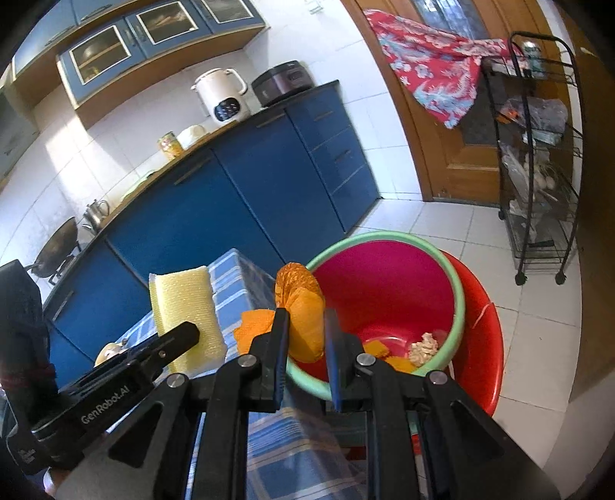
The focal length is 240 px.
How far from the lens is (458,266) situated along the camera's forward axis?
0.938 feet

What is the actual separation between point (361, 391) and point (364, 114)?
129.8 centimetres

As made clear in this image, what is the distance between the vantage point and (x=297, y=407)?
7.80 inches

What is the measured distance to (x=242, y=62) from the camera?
43.98 inches

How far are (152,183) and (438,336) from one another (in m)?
0.836

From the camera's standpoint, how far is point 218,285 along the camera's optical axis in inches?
16.51

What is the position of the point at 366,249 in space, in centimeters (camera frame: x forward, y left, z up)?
(36.3, -9.5, 0.9)

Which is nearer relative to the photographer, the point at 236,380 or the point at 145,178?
the point at 236,380

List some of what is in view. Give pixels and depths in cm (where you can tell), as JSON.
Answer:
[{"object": "black wire cart", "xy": [538, 162]}, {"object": "bin", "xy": [388, 296], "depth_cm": 40.2}, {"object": "red basin", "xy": [482, 346], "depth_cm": 20.5}, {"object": "orange crumpled wrapper", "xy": [302, 308], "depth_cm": 12.2}]

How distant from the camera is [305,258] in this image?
1089 millimetres

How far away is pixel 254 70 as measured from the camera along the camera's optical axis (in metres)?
1.204

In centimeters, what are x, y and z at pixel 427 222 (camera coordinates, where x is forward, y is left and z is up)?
(107.7, -61.6, 16.3)

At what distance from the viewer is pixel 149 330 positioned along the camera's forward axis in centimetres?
41.8

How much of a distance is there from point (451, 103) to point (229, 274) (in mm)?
909

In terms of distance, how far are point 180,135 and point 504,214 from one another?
1.518m

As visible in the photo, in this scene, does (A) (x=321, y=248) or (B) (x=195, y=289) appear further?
(A) (x=321, y=248)

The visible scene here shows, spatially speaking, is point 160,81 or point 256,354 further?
point 160,81

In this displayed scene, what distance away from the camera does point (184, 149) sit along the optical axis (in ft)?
2.564
